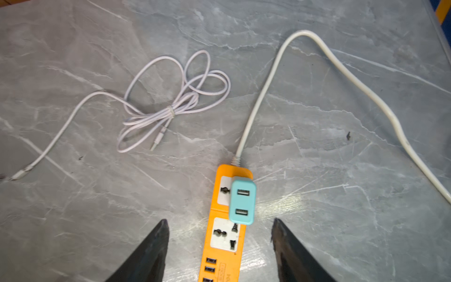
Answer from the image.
Prompt: Cutting away the image from the bottom up, is the orange power strip gone before the plug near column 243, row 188?
Response: yes

Prompt: Measuring distance in pixels from the image's bottom edge, which of the orange power strip or the plug is farther?
Response: the plug

